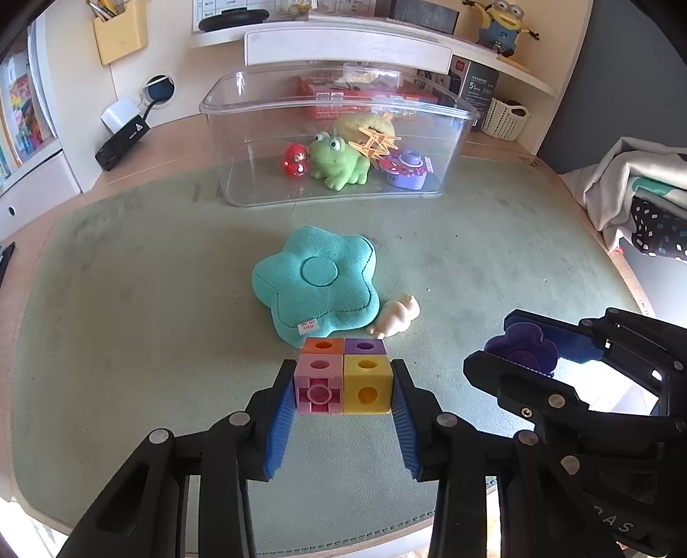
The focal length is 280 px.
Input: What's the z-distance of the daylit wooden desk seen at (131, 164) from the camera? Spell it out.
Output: Twenty-eight centimetres.
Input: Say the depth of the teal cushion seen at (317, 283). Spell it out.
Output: Sixteen centimetres.
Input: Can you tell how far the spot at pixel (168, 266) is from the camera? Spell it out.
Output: Eighteen centimetres.
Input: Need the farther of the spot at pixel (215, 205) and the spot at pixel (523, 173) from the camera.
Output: The spot at pixel (523, 173).
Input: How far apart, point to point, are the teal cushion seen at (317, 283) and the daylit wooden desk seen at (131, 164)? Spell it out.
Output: Thirty-five centimetres.
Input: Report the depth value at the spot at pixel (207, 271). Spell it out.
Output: Eighteen centimetres.
